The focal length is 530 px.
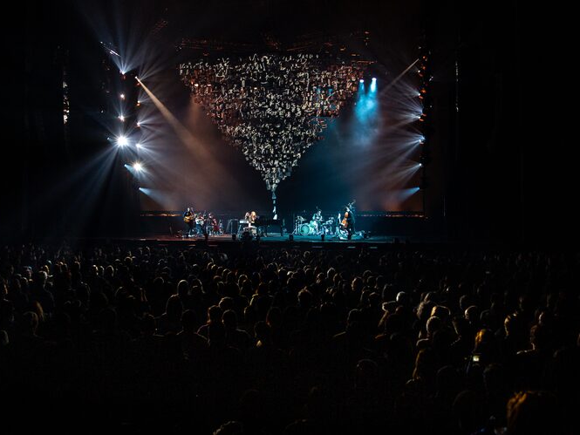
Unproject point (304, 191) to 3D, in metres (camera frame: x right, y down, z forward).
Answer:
(0.82, -1.44, 29.09)

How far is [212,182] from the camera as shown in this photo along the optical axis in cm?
2946

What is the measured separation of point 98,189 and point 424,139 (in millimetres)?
14717

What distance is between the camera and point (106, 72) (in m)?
23.7

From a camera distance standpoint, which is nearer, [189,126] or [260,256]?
[260,256]

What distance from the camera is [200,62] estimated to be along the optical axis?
83.1ft

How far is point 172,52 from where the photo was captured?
26.0m

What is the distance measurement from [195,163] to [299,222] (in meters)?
6.88

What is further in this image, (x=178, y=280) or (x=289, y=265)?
(x=289, y=265)

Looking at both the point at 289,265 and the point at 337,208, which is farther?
the point at 337,208

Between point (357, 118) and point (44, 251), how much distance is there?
17.8m

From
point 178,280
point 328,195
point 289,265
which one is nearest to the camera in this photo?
point 178,280

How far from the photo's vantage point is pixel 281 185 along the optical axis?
29277 mm

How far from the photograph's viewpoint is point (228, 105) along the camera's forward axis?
25865 mm

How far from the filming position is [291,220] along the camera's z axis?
28.0m

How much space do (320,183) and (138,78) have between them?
11.0m

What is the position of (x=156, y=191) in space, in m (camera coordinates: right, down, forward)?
(-7.49, -1.47, 29.43)

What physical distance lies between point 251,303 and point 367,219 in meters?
20.9

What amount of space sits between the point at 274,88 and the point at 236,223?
24.6 ft

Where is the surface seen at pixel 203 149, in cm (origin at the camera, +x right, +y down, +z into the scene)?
(-482, -380, 2930)

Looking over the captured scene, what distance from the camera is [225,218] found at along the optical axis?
1129 inches

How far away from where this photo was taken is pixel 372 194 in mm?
27815

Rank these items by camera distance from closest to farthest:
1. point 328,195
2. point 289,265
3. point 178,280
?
1. point 178,280
2. point 289,265
3. point 328,195
